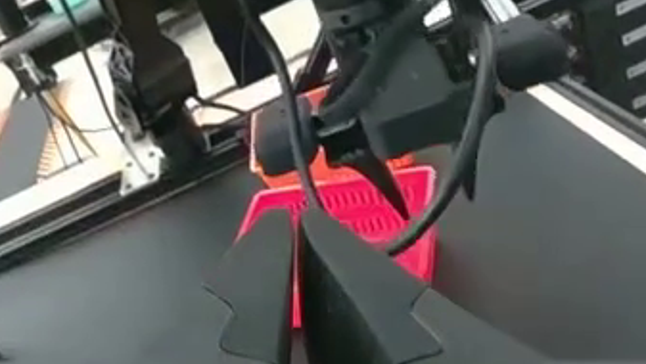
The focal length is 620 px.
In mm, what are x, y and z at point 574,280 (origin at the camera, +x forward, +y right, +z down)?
(443, 163, 64)

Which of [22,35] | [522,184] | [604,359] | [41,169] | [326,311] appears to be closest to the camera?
[326,311]

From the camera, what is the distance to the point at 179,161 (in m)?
0.713

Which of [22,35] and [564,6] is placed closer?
[564,6]

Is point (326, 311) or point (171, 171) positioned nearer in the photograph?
point (326, 311)

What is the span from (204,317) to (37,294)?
65.2 centimetres

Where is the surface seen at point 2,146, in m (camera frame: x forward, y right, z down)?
(3.594, -1.974, -0.212)

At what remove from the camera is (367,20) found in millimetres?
329

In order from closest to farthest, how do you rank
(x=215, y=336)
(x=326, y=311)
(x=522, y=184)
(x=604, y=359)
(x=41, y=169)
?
(x=215, y=336), (x=326, y=311), (x=604, y=359), (x=522, y=184), (x=41, y=169)

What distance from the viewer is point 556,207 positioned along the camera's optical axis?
0.498m

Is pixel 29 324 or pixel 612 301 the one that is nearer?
pixel 612 301

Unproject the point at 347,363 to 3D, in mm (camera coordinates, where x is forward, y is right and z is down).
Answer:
(76, 3, 21)

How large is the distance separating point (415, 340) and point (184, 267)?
55.4 centimetres

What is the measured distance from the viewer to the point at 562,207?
1.631 ft

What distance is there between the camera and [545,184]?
0.521 metres

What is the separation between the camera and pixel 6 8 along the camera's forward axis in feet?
3.248

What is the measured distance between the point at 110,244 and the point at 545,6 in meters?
0.555

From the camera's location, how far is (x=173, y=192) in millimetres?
710

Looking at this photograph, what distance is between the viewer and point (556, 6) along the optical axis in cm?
72.4

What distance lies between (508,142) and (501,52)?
224mm

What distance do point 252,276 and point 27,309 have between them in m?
0.636

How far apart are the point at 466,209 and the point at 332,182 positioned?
0.110m

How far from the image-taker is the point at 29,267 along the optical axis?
68.9 cm
